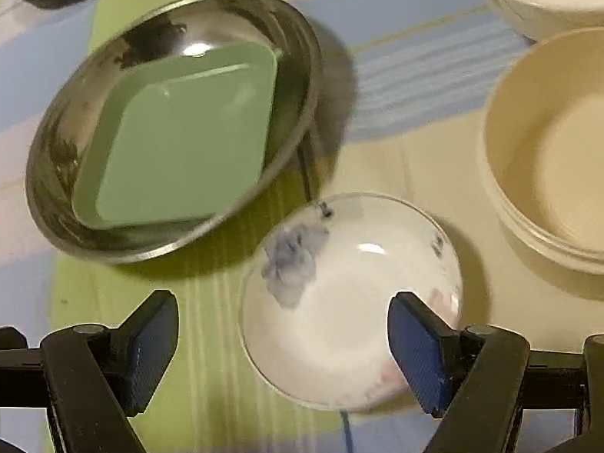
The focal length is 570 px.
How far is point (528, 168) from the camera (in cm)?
26.2
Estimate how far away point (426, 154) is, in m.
0.29
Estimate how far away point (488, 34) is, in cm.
32.2
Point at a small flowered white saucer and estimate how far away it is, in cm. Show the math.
Location: (345, 294)
Endpoints: (275, 390), (417, 208)
Size in pixels = sqrt((417 - 275)**2 + (390 - 208)**2) = 231 px
True size ~ 10.5 cm
Distance = focal length * true size / size in pixels = 570 * 10.5 / 231 = 25.9 cm
